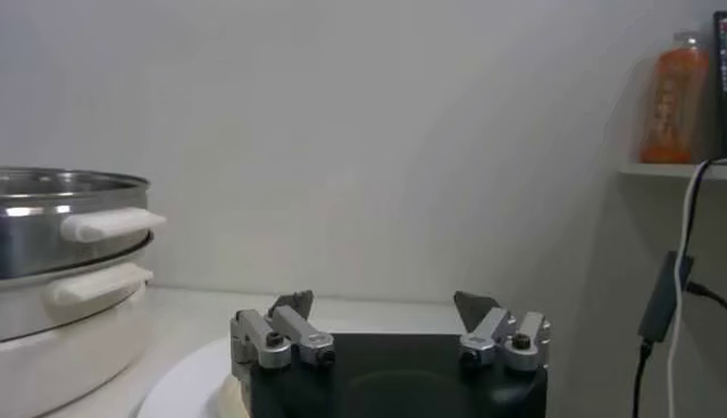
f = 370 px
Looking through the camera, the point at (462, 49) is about 621 millimeters away.
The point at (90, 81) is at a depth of 645 millimeters.
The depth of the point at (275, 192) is 669 millimeters.
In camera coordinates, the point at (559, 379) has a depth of 709 millimeters.
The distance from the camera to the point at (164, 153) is 662 millimeters.
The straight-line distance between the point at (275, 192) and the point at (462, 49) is 406 millimeters.
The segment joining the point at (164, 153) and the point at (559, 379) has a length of 849 millimeters.
